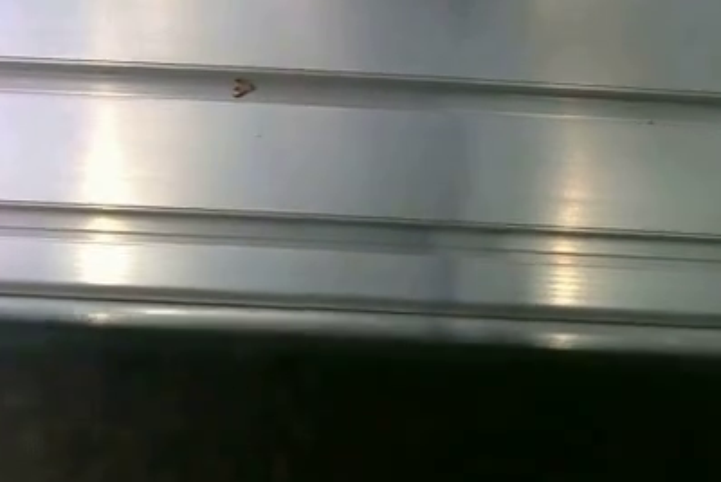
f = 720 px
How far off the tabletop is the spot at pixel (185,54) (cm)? Its height is 0.0 cm.
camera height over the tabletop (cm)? It's 19.8 cm up.
